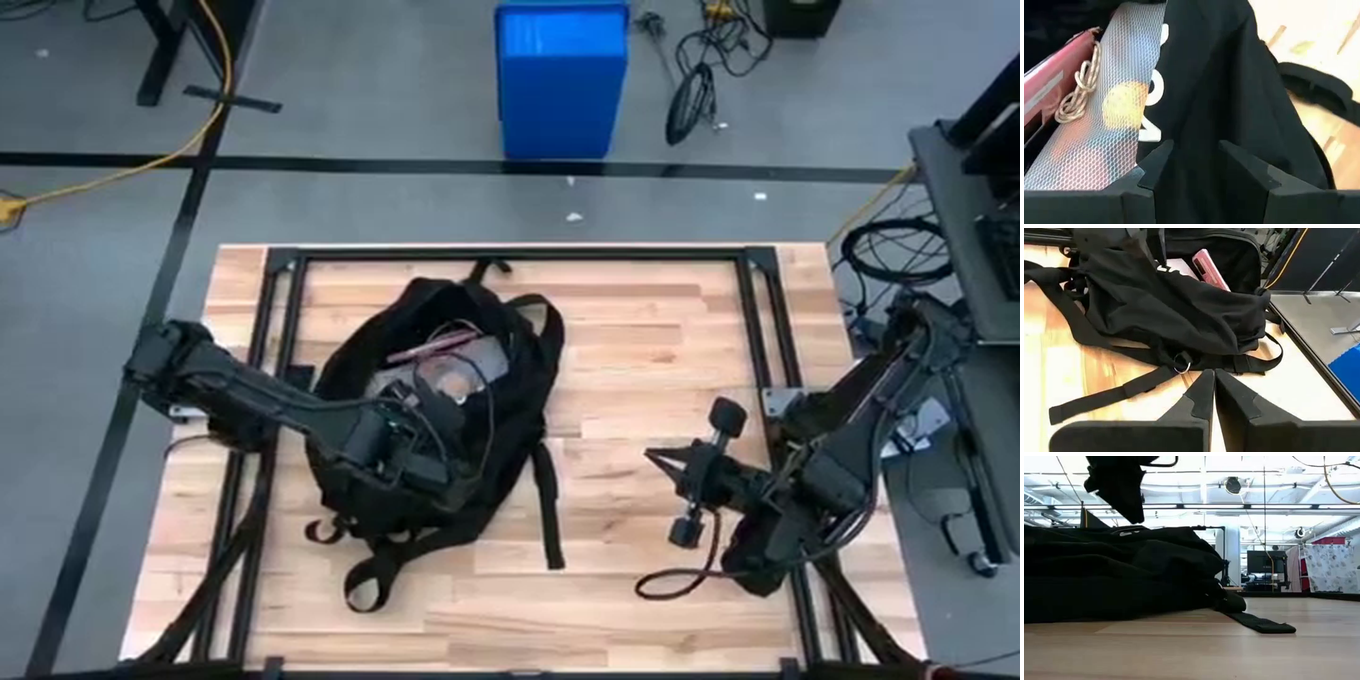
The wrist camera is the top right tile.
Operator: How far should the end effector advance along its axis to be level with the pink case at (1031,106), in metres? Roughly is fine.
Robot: about 0.07 m
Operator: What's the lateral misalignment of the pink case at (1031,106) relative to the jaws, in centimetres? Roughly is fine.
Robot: 14 cm left
